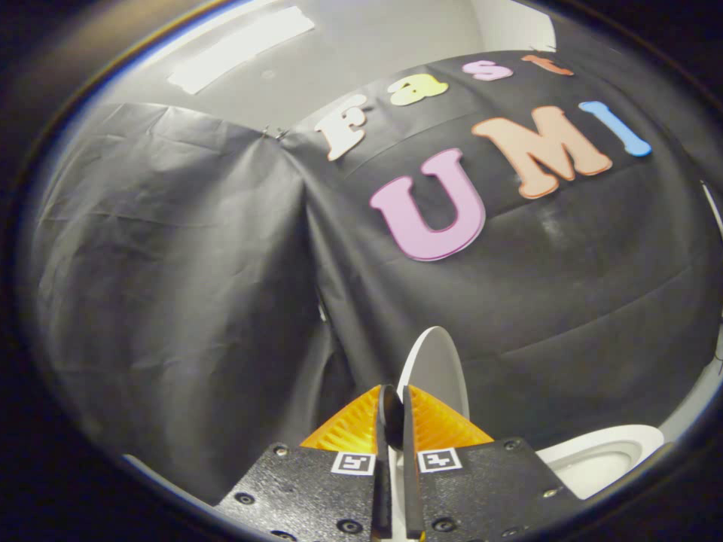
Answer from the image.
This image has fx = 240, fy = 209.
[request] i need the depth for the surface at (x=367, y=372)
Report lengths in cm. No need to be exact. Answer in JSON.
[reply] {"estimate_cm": 66}
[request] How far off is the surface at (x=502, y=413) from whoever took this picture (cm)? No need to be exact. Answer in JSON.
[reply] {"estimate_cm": 50}
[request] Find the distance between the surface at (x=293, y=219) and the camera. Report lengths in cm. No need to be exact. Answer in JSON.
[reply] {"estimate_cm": 81}
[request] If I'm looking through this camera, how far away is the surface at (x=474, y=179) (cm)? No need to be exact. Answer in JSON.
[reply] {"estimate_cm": 63}
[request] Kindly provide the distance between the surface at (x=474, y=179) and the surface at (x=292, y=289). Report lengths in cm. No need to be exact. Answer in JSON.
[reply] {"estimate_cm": 64}
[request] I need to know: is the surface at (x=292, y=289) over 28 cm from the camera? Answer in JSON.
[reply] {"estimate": true}
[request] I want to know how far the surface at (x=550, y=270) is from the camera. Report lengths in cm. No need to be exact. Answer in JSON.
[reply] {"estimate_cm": 48}
